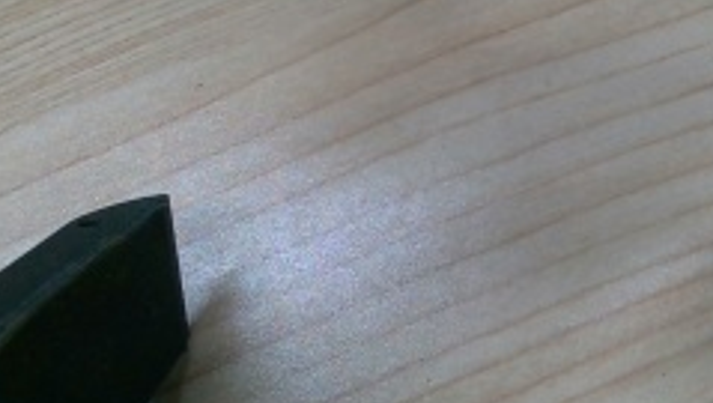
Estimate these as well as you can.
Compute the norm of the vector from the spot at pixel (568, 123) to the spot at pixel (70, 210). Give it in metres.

0.07

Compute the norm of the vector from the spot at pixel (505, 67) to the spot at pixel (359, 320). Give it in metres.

0.05

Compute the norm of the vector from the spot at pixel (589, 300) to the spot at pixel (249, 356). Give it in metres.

0.04

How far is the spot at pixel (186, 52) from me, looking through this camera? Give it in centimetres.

10

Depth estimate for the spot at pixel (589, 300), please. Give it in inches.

3

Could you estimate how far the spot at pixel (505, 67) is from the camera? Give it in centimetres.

10

